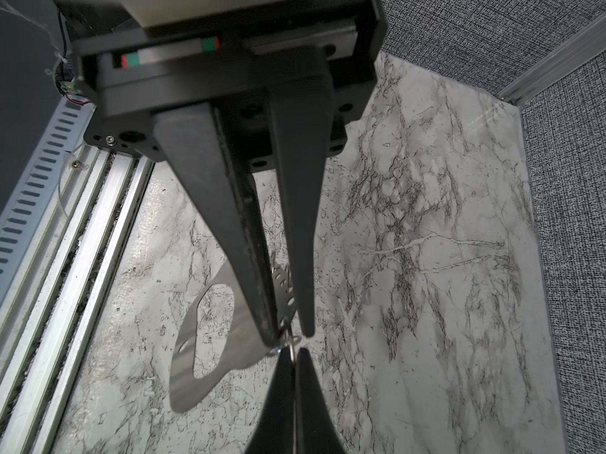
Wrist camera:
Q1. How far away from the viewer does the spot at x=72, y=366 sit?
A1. Its depth is about 27.8 centimetres.

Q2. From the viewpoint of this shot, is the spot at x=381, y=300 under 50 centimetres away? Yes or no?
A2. Yes

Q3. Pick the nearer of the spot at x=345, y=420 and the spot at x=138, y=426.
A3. The spot at x=138, y=426 is nearer the lens.

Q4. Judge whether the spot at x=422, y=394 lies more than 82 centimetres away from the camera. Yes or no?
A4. No

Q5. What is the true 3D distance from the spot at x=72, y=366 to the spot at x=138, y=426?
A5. Roughly 9.6 centimetres.

